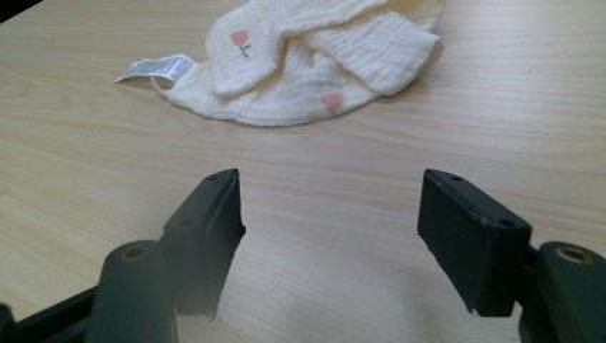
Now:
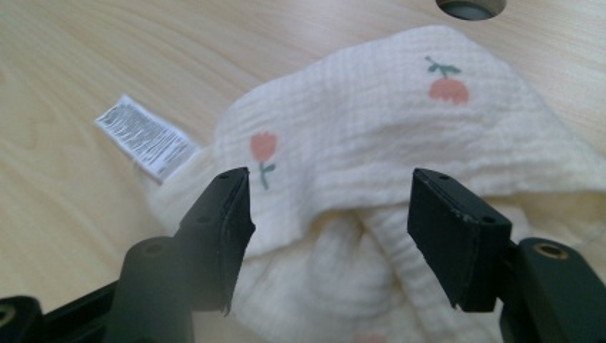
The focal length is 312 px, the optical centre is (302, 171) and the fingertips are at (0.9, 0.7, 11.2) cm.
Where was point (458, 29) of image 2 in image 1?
out of view
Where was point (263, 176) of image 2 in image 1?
[243, 52]
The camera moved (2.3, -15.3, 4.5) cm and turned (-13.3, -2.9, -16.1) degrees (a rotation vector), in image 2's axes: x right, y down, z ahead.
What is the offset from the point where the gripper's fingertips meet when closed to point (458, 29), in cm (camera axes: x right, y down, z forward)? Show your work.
Same point in image 1: out of view, so can't triangulate
Estimated depth ≈ 21.7 cm
Right of the camera = (x - centre x) × depth / focal length = (458 - 302) × 21.7 / 312 = 10.8 cm
Down from the camera = (y - centre y) × depth / focal length = (29 - 171) × 21.7 / 312 = -9.9 cm
From the fingertips = (right, down, depth) - fingertips = (10.8, -9.9, 21.7) - (0.9, 0.7, 11.2) = (9.9, -10.6, 10.5) cm
Between the fingers? no
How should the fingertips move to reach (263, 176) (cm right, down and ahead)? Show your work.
Same point in image 1: (243, 52)
Lens distortion: small
Corrected for the turn = (243, 52) rotated by (13.3, 2.9, 16.1) degrees = (303, -51)
Shift in y = -51 - 176 = -227 px
Pixels from centre = -51 - 171 = -222 px
Depth = (focal length × move down - pixels from centre × move ahead) / shift = (312 × (-15.3) - (-222) × 4.5) / (-227) = (-4773.6 - (-999)) / (-227) = -3774.6 / (-227) = 16.6 cm
Right of the camera = (x - centre x) × depth / focal length = (263 - 302) × 16.6 / 312 = -2.1 cm
Down from the camera = (y - centre y) × depth / focal length = (176 - 171) × 16.6 / 312 = 0.3 cm
From the fingertips = (right, down, depth) - fingertips = (-2.1, 0.3, 16.6) - (0.9, 0.7, 11.2) = (-3.0, -0.4, 5.4) cm
Between the fingers? no
